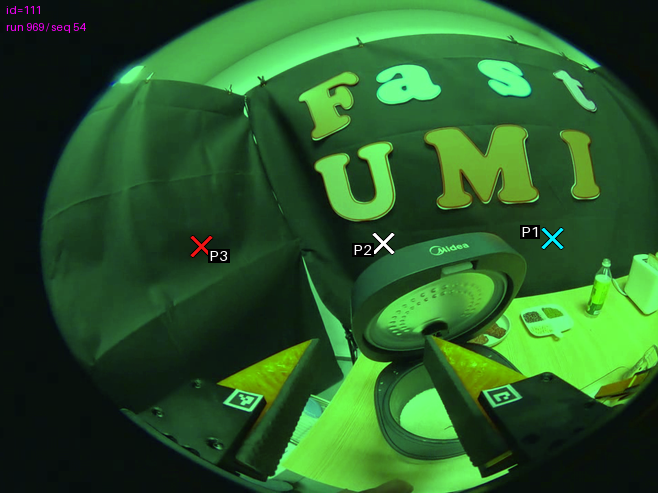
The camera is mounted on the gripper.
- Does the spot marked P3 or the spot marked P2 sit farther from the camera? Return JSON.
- {"value": "spot marked P2"}
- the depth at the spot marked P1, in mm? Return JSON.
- {"value_mm": 413}
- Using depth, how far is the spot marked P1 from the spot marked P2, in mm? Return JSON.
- {"value_mm": 620}
